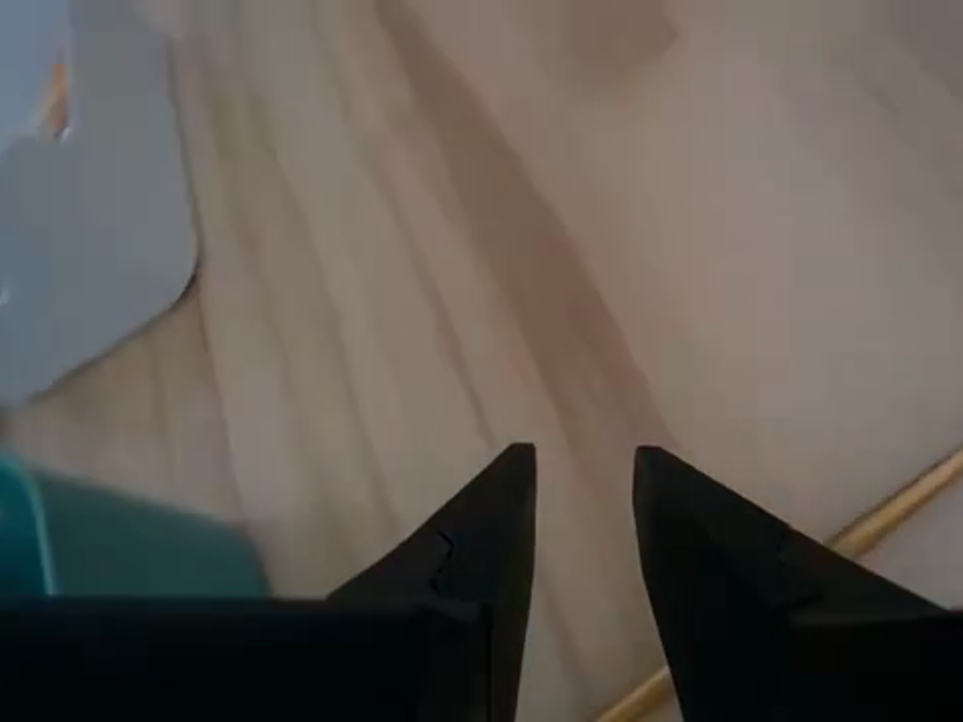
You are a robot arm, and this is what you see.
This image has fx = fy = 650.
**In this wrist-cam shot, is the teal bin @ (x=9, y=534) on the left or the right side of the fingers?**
My answer: left.

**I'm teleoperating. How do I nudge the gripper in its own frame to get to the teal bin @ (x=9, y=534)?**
You'd move 16.8 cm to the left, 5.7 cm down and 6.6 cm forward.

